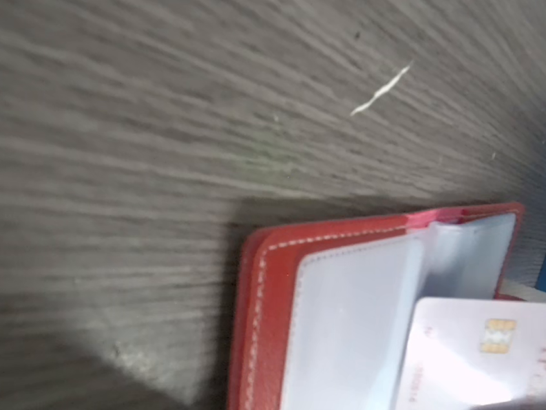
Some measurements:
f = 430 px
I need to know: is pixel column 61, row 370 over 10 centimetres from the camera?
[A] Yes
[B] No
B

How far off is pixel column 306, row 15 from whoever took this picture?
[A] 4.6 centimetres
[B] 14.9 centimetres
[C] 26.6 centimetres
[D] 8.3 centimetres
D

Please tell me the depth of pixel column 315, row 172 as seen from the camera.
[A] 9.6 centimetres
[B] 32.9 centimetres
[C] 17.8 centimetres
A

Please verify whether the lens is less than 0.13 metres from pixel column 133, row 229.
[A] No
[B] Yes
B

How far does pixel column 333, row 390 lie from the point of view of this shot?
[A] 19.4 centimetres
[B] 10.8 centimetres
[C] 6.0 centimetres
B

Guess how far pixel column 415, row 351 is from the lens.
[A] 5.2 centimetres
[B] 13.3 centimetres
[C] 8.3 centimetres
B

